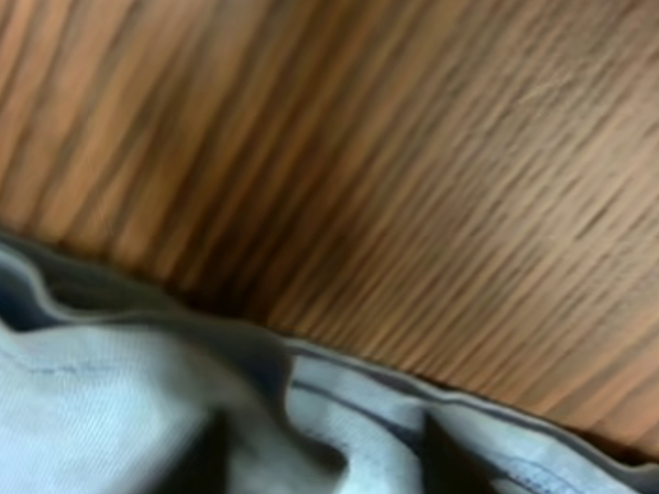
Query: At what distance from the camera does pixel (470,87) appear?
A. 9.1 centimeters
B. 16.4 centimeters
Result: A
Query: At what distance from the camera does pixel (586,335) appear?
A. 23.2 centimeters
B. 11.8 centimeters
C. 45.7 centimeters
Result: B
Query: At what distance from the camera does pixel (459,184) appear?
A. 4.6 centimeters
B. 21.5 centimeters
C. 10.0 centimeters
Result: C
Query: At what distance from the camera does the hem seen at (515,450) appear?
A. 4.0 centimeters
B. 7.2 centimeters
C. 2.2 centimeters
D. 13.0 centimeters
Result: D
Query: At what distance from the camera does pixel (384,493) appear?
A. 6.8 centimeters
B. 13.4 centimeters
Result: B
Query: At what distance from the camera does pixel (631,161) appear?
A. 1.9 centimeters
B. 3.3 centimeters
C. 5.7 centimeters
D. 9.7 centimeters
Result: D
